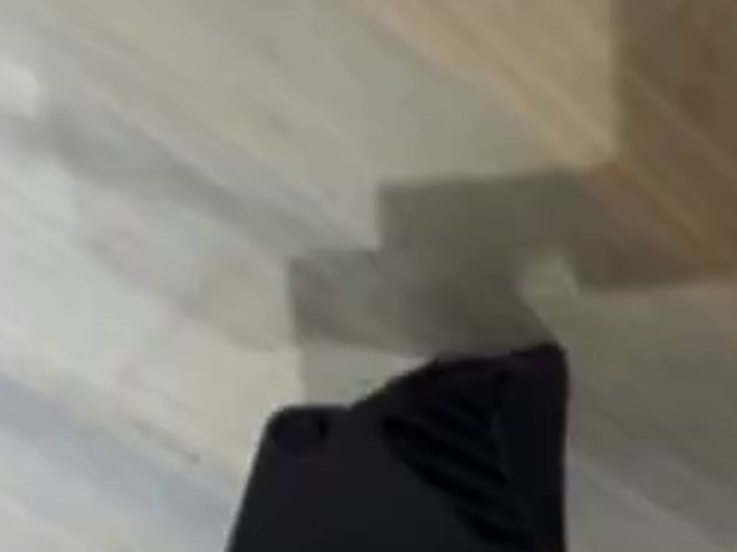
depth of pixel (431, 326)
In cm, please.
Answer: Depth: 20.0 cm.
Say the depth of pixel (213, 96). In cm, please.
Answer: Approximately 18.1 cm.
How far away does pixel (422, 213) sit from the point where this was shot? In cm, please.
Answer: I'd estimate 18.9 cm.
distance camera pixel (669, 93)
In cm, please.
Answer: It's 17.5 cm away.
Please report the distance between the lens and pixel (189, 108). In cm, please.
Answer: Pixel (189, 108) sits about 18.2 cm away.
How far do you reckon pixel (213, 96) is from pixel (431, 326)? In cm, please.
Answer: About 5.6 cm apart.
